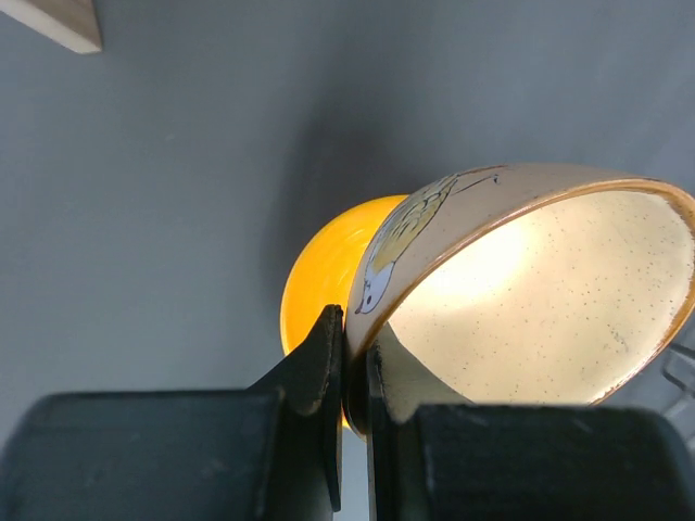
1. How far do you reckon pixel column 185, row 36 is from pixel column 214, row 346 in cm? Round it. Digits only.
18
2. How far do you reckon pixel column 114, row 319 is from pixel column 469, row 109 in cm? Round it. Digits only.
25
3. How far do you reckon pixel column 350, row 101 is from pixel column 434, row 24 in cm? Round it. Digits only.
6
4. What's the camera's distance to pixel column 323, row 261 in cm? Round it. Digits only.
22
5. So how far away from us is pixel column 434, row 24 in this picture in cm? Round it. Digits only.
24
